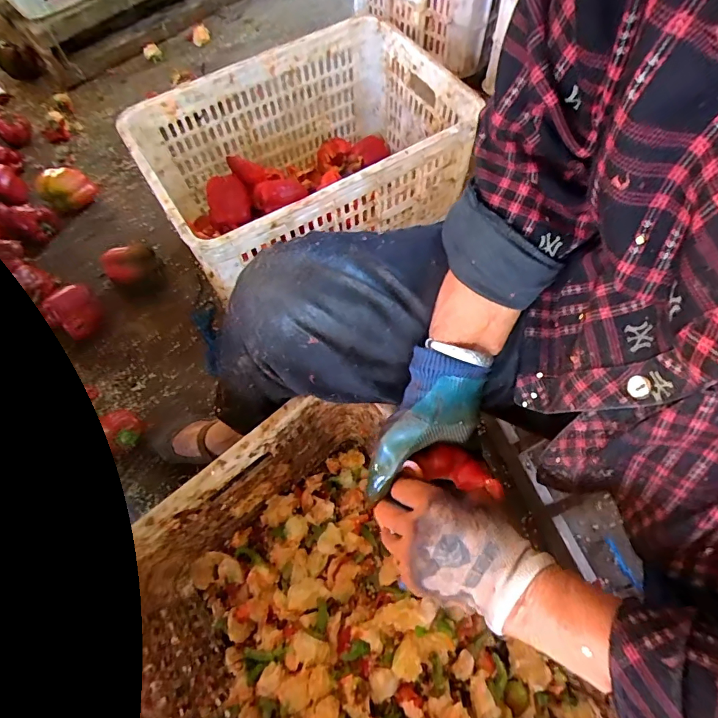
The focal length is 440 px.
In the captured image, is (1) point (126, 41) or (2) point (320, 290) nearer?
(2) point (320, 290)

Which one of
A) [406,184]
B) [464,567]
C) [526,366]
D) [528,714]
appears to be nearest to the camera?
[464,567]

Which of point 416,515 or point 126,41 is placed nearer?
point 416,515

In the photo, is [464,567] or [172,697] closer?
[464,567]

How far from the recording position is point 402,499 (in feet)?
1.207

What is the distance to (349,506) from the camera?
2.154 ft

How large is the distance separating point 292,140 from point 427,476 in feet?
2.679

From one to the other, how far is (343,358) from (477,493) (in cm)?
16.0

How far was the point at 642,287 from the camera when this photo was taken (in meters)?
0.234

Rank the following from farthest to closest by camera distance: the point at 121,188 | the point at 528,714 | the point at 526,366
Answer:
1. the point at 121,188
2. the point at 528,714
3. the point at 526,366

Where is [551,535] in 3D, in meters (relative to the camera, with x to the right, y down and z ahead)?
(0.295, 0.271, 0.678)

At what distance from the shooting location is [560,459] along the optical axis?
349 mm

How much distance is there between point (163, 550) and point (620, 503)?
0.482m

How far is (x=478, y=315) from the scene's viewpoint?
1.161 feet

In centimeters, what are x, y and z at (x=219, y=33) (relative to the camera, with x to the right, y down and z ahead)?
(-39.6, -92.3, 125.1)

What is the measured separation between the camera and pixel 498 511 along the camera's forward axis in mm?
356

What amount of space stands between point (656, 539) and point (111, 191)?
1168 millimetres

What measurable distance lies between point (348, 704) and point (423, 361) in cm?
41.0

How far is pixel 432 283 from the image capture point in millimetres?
385

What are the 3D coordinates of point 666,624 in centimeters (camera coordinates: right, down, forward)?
(18.5, 16.0, 26.5)

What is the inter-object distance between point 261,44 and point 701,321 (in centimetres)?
144.7

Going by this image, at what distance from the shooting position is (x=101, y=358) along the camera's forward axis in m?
0.840

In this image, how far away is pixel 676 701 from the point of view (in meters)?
0.240
